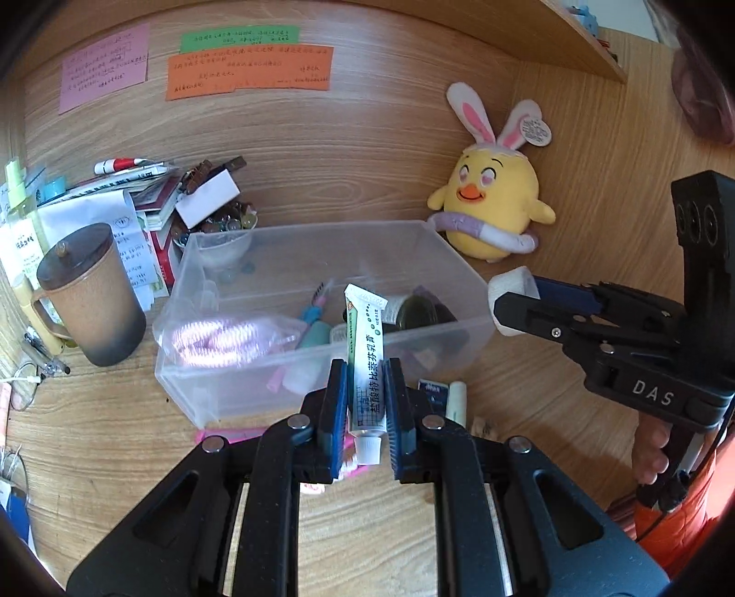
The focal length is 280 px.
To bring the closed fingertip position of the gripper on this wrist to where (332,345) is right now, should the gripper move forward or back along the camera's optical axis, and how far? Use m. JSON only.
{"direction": "forward", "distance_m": 0.033}

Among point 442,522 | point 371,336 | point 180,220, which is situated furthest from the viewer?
point 180,220

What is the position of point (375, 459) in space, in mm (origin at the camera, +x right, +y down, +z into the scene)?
(3, 70, 107)

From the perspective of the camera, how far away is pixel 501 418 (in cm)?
21.4

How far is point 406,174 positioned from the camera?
0.417 m

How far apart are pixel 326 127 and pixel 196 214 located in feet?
0.657

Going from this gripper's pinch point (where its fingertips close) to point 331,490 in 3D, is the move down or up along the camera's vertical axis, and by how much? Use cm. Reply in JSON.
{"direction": "down", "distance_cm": 9.6}

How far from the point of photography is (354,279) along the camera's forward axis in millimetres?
332

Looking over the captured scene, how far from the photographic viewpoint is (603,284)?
0.148 m

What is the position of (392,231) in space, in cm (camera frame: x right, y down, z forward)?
(2.8, -7.4, 31.1)

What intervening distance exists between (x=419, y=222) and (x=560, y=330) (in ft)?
0.759

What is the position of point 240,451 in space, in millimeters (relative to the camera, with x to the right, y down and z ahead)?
(-37, 45, 67)

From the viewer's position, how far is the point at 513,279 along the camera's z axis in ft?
0.485

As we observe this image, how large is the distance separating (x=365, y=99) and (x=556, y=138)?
0.292 meters

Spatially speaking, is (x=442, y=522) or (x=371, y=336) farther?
(x=371, y=336)

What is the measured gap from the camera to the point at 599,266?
0.298 meters

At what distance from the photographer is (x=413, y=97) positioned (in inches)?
12.99

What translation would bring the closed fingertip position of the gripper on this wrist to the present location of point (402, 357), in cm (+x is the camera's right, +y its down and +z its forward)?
(2.5, 0.8, 6.6)

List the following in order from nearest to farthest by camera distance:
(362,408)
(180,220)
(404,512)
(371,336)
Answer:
1. (362,408)
2. (371,336)
3. (404,512)
4. (180,220)

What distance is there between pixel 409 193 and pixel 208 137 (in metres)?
0.320

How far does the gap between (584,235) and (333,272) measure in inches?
14.15

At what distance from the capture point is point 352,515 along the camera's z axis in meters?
0.145

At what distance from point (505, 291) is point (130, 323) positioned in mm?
307

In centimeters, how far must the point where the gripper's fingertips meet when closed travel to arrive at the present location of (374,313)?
2.8

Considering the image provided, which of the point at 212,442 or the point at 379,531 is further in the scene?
the point at 379,531

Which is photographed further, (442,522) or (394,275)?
(394,275)

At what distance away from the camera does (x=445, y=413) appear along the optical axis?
0.682ft
